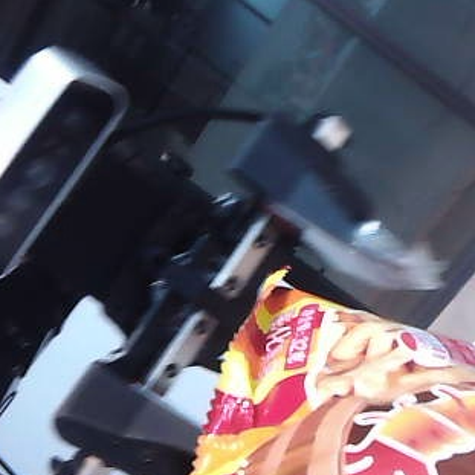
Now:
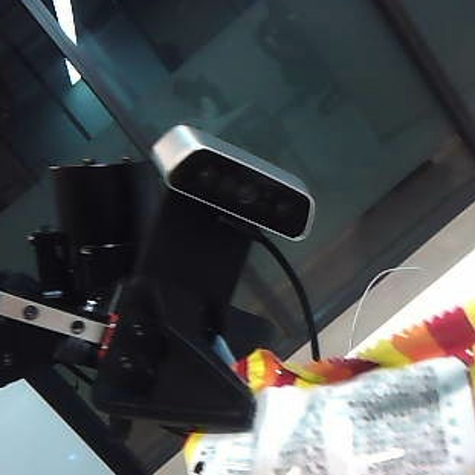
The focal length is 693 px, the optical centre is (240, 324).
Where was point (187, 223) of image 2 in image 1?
moved
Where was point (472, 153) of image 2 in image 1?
out of view
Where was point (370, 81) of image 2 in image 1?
out of view
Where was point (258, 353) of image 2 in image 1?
moved
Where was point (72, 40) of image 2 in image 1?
out of view
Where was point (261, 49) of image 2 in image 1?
out of view
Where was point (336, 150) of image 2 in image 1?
out of view
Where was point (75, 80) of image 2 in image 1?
out of view
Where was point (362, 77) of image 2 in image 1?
out of view
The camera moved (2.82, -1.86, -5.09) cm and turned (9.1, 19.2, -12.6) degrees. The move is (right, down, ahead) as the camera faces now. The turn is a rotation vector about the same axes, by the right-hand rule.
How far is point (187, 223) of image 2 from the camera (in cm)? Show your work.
In image 1: it moved, so can't triangulate
Depth by eye ≈ 31.5 cm
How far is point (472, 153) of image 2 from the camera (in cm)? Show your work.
In image 1: out of view, so can't triangulate
Depth by eye ≈ 299.3 cm
